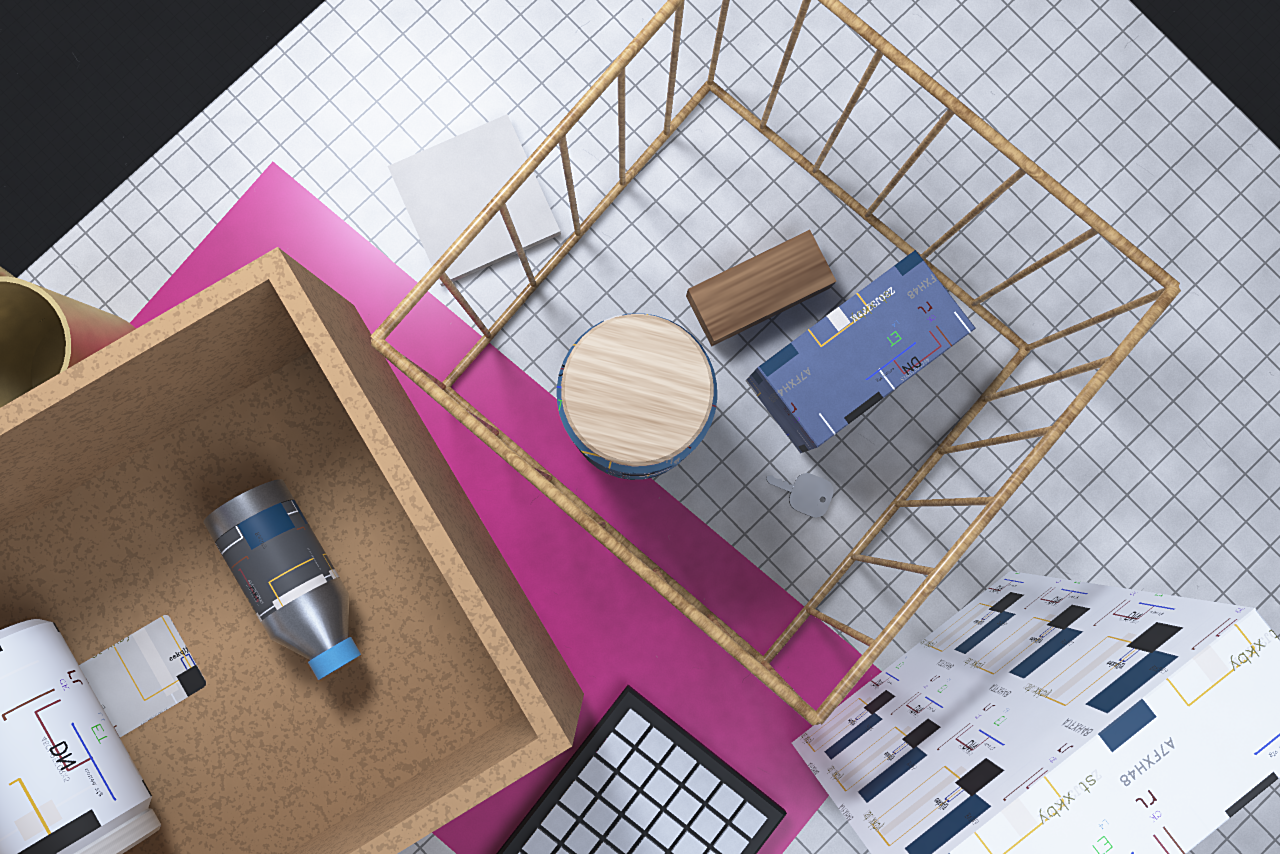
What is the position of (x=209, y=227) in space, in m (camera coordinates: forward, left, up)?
(0.775, 0.290, 0.134)

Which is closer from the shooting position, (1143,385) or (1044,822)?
(1044,822)

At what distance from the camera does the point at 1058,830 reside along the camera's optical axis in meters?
0.458

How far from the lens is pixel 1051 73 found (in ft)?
2.592

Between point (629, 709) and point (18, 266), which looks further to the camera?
point (18, 266)

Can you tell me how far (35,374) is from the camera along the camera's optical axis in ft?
2.498

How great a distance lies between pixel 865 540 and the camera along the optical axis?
0.757 metres

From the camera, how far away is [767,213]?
30.72 inches

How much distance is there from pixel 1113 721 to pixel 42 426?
545 millimetres

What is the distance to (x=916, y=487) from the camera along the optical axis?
2.501ft

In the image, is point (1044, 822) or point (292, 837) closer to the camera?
point (1044, 822)

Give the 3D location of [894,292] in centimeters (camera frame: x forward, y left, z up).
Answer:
(70.4, -15.6, 8.2)

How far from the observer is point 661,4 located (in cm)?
79.0

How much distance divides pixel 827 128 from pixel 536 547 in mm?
345

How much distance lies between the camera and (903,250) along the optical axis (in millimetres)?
773

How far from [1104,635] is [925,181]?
0.355m

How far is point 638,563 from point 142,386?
12.13 inches
